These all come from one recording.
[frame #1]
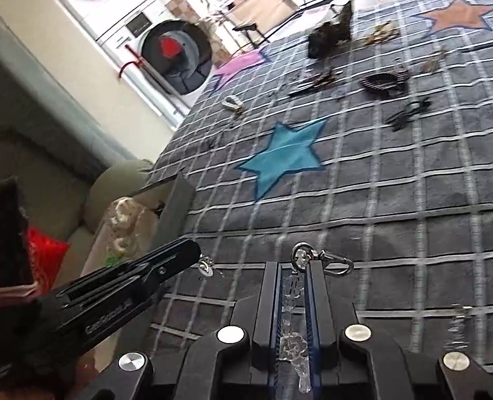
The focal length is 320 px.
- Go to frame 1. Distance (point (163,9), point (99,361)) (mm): 2099
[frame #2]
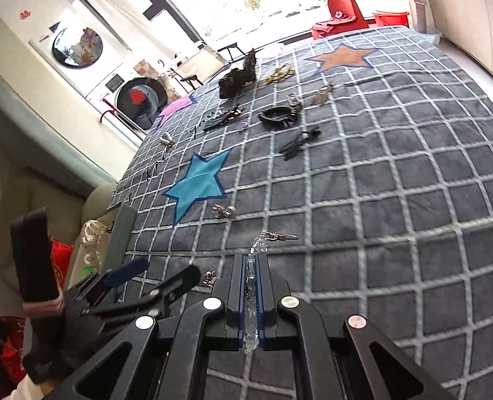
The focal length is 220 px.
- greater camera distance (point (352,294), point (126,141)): point (126,141)
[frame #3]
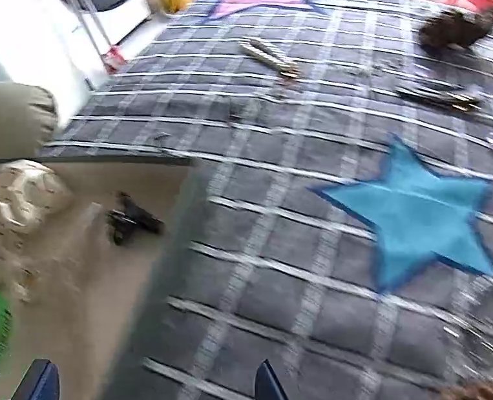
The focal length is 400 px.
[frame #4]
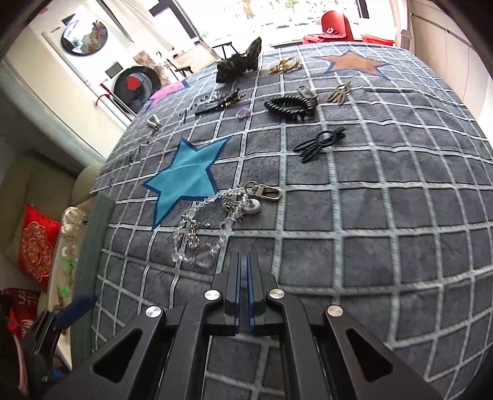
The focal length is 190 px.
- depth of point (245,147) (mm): 191
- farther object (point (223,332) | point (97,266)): point (97,266)
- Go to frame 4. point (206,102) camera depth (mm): 286
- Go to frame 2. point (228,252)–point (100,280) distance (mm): 139
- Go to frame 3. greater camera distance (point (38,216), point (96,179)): point (96,179)
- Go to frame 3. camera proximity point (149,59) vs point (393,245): point (393,245)
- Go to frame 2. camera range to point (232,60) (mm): 1590
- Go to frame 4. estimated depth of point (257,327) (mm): 66
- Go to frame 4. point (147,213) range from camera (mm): 205
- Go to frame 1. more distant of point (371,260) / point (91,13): point (91,13)
